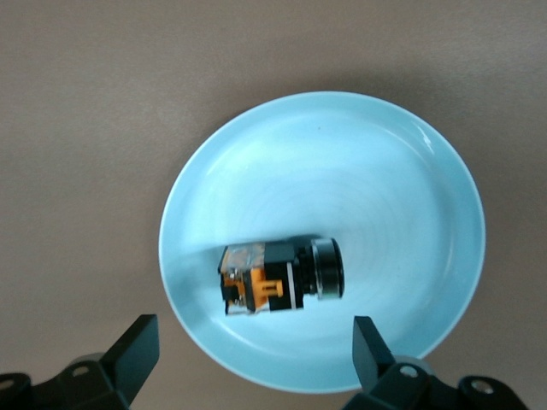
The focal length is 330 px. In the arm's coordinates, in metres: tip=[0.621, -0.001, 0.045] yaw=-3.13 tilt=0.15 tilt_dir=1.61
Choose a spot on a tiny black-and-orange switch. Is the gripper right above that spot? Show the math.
Tiny black-and-orange switch: at (280, 277)
Going straight down, the gripper lands at: (256, 318)
Gap right in the picture ≈ 0.013 m
Gap up in the picture ≈ 0.024 m
Picture right, in the arm's axes = (cos(yaw), sin(yaw)) = (cos(-3.13), sin(-3.13)) = (-1.000, -0.012)
Picture up, in the arm's axes = (-sin(yaw), cos(yaw)) = (0.012, -1.000)
Move = gap right * picture right + gap up * picture up = 0.013 * (-1.000, -0.012) + 0.024 * (0.012, -1.000) = (-0.013, -0.024) m
New position = tip + move = (0.621, -0.001) + (-0.013, -0.024) = (0.608, -0.025) m
Distance to move = sqrt((-0.013)^2 + (-0.024)^2) = 0.027 m
Lined up (within 0.02 m)? 0.027 >= 0.02, so no
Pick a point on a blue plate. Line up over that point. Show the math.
Blue plate: at (410, 153)
Going straight down, the gripper lands at: (256, 318)
Gap right in the picture ≈ 0.087 m
Gap up in the picture ≈ 0.084 m
Picture right, in the arm's axes = (cos(yaw), sin(yaw)) = (cos(-3.13), sin(-3.13)) = (-1.000, -0.012)
Picture up, in the arm's axes = (-sin(yaw), cos(yaw)) = (0.012, -1.000)
Move = gap right * picture right + gap up * picture up = 0.087 * (-1.000, -0.012) + 0.084 * (0.012, -1.000) = (-0.086, -0.085) m
New position = tip + move = (0.621, -0.001) + (-0.086, -0.085) = (0.535, -0.086) m
Distance to move = sqrt((-0.086)^2 + (-0.085)^2) = 0.121 m
Lined up already (within 0.02 m)? 0.121 >= 0.02, so no
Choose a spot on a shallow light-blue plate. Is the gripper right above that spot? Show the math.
Shallow light-blue plate: at (410, 178)
Going straight down, the gripper lands at: (256, 318)
Gap right in the picture ≈ 0.090 m
Gap up in the picture ≈ 0.069 m
Picture right, in the arm's axes = (cos(yaw), sin(yaw)) = (cos(-3.13), sin(-3.13)) = (-1.000, -0.012)
Picture up, in the arm's axes = (-sin(yaw), cos(yaw)) = (0.012, -1.000)
Move = gap right * picture right + gap up * picture up = 0.090 * (-1.000, -0.012) + 0.069 * (0.012, -1.000) = (-0.089, -0.070) m
New position = tip + move = (0.621, -0.001) + (-0.089, -0.070) = (0.532, -0.071) m
Distance to move = sqrt((-0.089)^2 + (-0.070)^2) = 0.113 m
Lined up (within 0.02 m)? 0.113 >= 0.02, so no
